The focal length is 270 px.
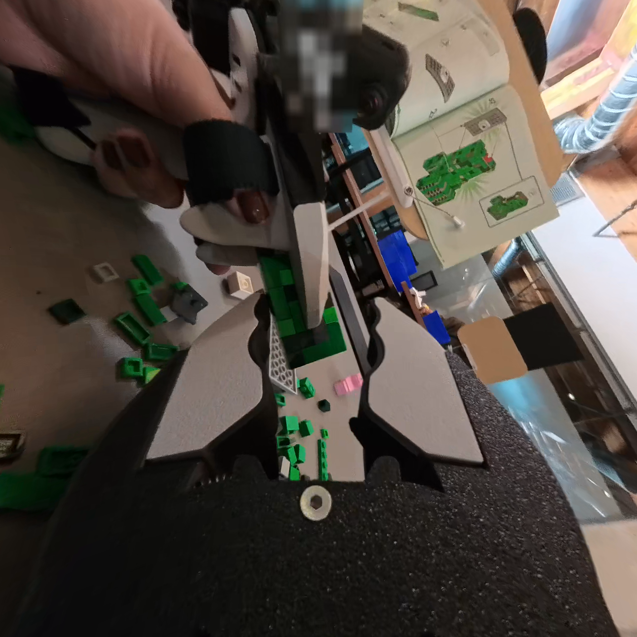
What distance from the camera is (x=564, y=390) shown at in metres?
3.035

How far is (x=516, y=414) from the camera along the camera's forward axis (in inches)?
123.73

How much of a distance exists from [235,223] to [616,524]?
4.355 metres

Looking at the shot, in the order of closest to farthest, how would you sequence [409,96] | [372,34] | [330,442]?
[372,34] < [330,442] < [409,96]

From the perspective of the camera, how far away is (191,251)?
18.0 cm

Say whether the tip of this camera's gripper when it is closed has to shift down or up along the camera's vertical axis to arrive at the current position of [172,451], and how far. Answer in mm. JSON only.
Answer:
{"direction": "down", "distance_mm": 40}

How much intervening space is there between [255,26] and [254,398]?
0.493ft

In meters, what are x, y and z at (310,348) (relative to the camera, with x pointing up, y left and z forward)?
(-0.015, 0.004, 0.133)

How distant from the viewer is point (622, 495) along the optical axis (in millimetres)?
2710

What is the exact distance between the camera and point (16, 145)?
0.357ft

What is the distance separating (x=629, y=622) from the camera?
2537mm

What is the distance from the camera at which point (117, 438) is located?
0.209 ft

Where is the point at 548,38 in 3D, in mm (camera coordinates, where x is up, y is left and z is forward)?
(1931, -1588, 1842)

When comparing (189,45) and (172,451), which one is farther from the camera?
(189,45)

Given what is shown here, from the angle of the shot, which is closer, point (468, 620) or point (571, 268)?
point (468, 620)

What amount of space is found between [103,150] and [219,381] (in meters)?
0.113

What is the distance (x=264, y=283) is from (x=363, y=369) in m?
0.354

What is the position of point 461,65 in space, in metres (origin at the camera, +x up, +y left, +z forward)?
(0.312, -0.176, 0.329)

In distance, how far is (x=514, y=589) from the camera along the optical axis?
0.131 feet

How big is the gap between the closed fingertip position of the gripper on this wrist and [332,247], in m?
0.515

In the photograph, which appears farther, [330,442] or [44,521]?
[330,442]

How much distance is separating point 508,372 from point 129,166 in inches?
66.74

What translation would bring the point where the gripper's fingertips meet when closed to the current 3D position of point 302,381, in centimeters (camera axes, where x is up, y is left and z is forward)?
(-6.6, 1.5, 9.8)

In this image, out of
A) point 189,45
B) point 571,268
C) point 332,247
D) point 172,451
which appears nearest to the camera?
point 172,451

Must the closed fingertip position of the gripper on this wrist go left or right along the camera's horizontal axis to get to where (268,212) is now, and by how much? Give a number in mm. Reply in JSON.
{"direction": "left", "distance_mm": 22}

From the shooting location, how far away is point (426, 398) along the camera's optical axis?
0.074 meters

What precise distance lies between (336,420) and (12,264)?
0.846 feet
